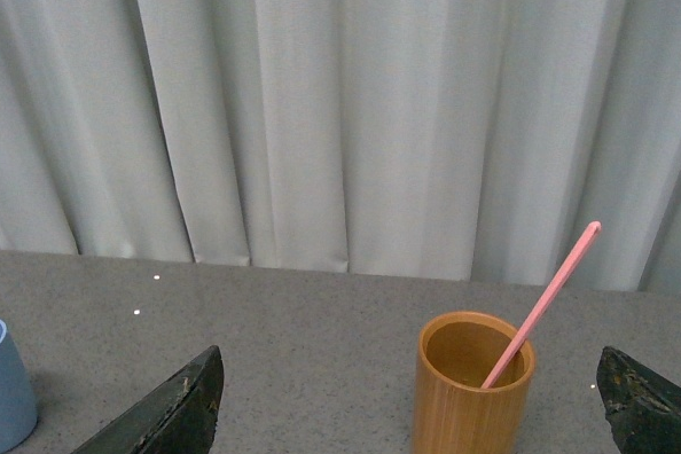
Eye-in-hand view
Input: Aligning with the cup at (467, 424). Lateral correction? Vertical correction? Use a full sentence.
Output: In the wrist camera view, aligning the jaws with the cup at (467, 424) takes a move of 2.4 inches to the right and 7.3 inches down.
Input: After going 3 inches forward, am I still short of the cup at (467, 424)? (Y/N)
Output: Y
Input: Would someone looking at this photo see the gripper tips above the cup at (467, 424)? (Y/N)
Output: Y.
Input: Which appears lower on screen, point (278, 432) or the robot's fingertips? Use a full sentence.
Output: Point (278, 432) is lower in the frame.
